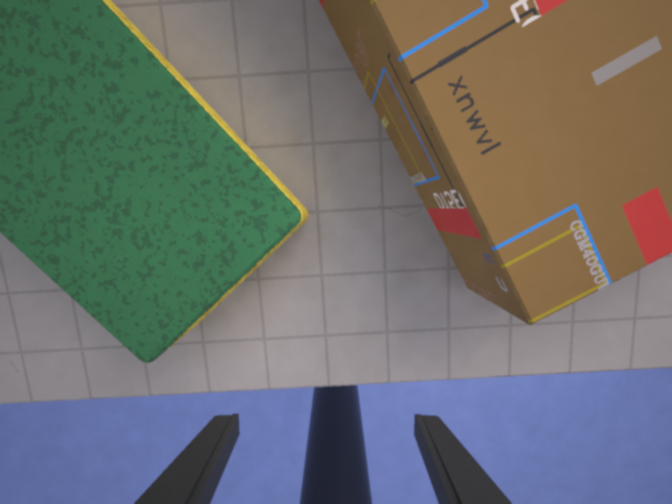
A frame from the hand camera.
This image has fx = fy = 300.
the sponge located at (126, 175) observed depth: 3.6 inches
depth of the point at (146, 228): 3.7 inches
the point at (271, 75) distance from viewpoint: 4.6 inches
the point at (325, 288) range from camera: 5.1 inches
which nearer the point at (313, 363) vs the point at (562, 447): The point at (313, 363)
